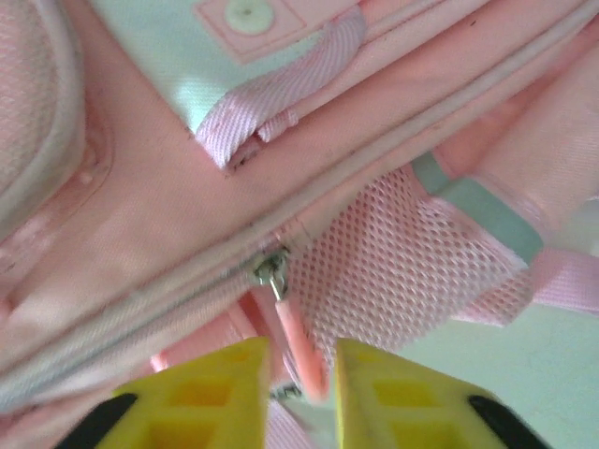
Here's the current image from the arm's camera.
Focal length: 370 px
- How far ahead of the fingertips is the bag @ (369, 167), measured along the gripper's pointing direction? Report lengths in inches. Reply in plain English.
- 1.4in more.
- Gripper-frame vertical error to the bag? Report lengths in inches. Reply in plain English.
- Should be 1.5in up.
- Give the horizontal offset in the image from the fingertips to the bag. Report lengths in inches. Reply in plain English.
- From here, 0.8in right.
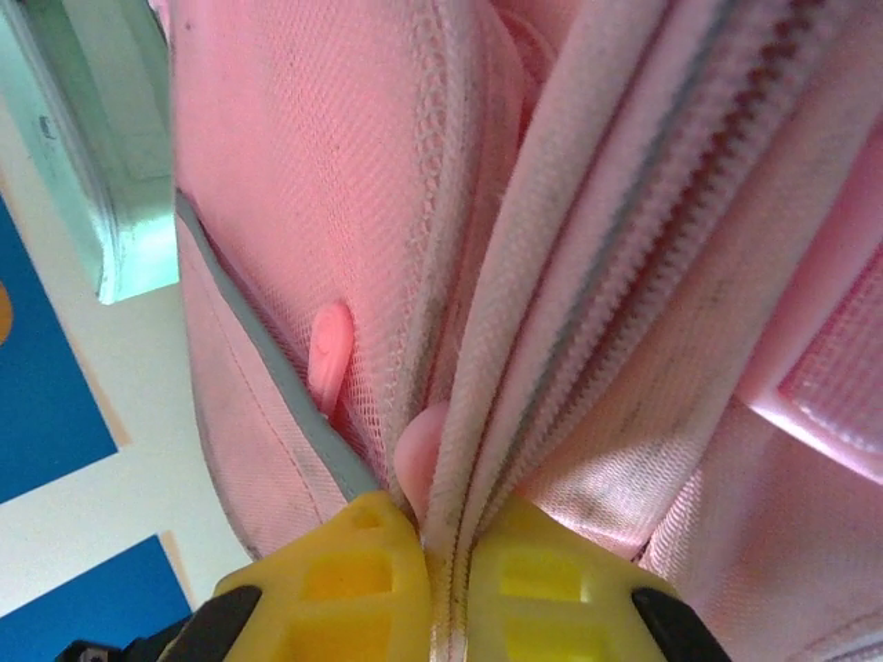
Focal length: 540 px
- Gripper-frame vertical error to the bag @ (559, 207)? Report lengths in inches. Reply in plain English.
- Should be 2.2in up.
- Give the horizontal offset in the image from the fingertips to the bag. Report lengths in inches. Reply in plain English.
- From here, 0.5in right.
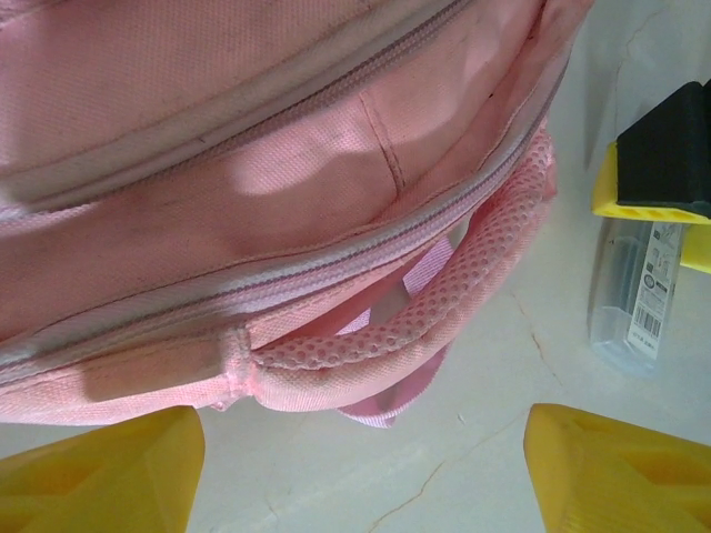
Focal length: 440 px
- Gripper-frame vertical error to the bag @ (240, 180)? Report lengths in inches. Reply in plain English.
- Should be 1.8in up.
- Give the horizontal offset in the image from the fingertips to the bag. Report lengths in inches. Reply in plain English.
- From here, 1.1in left.
